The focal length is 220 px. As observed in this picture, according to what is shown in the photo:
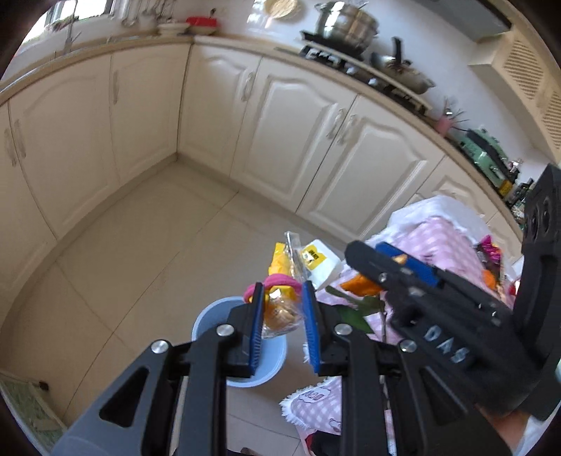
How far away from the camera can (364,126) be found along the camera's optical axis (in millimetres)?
695

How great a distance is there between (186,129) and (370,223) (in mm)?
1084

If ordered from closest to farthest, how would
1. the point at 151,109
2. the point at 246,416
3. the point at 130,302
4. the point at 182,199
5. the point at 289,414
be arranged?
1. the point at 289,414
2. the point at 246,416
3. the point at 130,302
4. the point at 151,109
5. the point at 182,199

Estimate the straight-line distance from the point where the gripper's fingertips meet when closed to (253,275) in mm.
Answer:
801

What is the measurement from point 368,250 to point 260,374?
540 millimetres

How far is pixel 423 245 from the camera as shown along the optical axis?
0.843ft

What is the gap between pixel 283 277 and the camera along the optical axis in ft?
0.441

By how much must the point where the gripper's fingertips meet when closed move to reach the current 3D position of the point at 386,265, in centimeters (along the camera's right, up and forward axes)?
(5.9, 1.7, -2.0)

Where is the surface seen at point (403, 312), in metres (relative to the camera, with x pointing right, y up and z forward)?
(0.051, -0.033, 0.076)

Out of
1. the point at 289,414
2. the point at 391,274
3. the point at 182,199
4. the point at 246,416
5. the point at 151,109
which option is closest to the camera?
the point at 391,274

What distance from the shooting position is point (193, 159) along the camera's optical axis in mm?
1139

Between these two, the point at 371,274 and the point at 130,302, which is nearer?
the point at 371,274

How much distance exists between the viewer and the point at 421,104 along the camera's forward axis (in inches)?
29.06

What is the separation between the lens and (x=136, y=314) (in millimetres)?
629

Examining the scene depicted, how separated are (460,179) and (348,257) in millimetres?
865

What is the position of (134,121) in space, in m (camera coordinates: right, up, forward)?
(-0.661, 0.502, 0.696)

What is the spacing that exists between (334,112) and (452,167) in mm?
515

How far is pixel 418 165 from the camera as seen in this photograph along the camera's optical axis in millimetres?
691

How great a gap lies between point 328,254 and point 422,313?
0.350 ft

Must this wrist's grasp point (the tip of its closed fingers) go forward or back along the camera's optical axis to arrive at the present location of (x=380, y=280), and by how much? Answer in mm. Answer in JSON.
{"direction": "back", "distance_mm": 23}

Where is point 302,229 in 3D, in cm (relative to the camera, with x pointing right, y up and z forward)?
(10.6, 2.6, 116.1)

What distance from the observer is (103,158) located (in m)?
0.648

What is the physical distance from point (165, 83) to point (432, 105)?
1.414 metres

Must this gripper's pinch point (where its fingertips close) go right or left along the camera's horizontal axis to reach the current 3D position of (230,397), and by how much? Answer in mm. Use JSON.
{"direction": "left", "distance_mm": 177}

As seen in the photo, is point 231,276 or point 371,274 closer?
point 371,274

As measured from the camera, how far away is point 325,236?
44.56 inches

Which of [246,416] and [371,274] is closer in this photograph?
[371,274]
